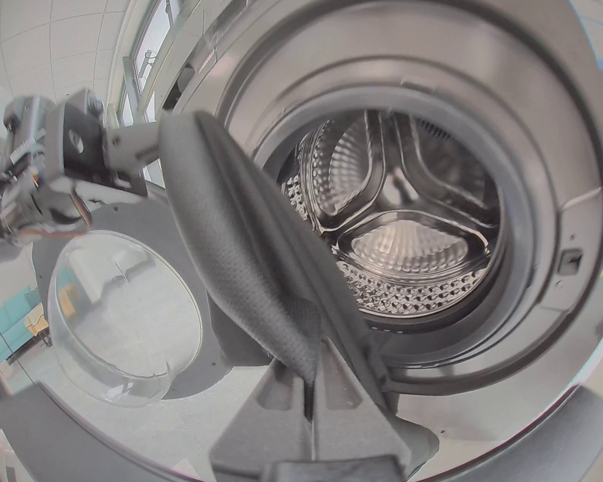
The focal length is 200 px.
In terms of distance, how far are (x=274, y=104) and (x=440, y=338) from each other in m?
0.32

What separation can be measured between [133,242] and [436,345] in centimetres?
42.7

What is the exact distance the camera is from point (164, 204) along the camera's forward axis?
9.31 inches

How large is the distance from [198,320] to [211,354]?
0.08 metres

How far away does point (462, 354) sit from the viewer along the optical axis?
0.17m

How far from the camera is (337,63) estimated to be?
4.43 inches

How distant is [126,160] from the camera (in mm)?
101

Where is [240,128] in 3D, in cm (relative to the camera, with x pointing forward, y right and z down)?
(19.6, -6.9, -12.6)

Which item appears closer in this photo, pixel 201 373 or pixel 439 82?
pixel 439 82

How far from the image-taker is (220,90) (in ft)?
0.57

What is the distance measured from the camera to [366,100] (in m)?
0.12

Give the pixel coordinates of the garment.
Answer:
[243,243]

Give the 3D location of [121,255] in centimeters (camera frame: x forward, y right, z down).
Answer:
(22.2, -26.0, 2.5)

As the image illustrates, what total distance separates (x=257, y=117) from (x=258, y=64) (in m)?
0.05

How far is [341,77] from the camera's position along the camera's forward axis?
0.12 metres

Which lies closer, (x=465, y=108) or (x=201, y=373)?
(x=465, y=108)

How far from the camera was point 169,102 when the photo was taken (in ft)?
0.77

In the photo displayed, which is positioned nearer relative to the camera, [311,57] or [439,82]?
[439,82]
